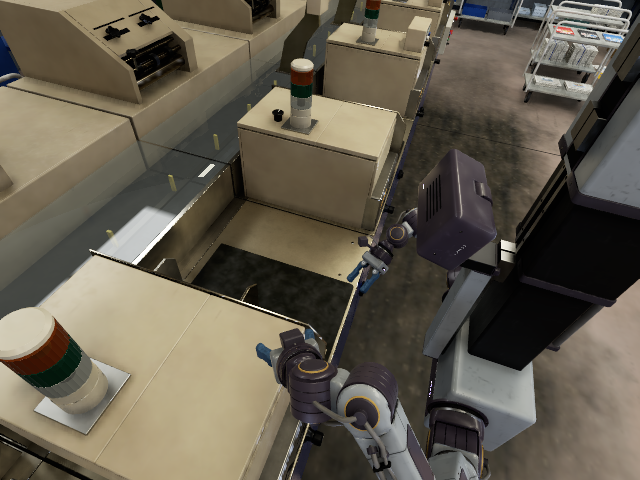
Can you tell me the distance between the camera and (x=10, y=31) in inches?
64.36

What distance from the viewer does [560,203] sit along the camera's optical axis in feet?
1.614

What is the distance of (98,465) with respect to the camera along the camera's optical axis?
622 mm

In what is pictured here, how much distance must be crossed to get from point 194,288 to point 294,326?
0.271 m

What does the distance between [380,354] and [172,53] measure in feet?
6.497

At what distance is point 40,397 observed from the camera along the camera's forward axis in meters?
0.689

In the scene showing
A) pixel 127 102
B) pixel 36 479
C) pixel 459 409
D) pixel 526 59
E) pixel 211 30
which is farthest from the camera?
pixel 526 59

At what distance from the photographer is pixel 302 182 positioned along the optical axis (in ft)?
5.076

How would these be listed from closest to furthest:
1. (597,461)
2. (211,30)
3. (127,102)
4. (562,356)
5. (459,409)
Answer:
(459,409), (127,102), (597,461), (562,356), (211,30)

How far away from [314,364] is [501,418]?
461 millimetres

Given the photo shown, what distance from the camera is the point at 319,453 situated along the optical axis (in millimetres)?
1759

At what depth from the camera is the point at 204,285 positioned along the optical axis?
1.337 m

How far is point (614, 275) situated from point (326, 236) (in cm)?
114.6

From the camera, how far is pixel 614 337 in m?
2.324

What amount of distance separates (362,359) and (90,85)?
1995 millimetres

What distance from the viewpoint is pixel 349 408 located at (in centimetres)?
40.3

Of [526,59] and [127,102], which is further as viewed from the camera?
[526,59]

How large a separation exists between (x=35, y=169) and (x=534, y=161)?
13.469ft

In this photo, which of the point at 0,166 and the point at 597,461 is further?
the point at 597,461

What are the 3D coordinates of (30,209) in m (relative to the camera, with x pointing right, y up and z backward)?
(-1.029, 0.108, -1.280)

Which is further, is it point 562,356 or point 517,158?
point 517,158

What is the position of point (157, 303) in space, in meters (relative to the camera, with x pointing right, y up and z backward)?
(-0.383, -0.150, -0.848)

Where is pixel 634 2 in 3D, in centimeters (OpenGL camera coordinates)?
(596.2, 450.2, -682.2)
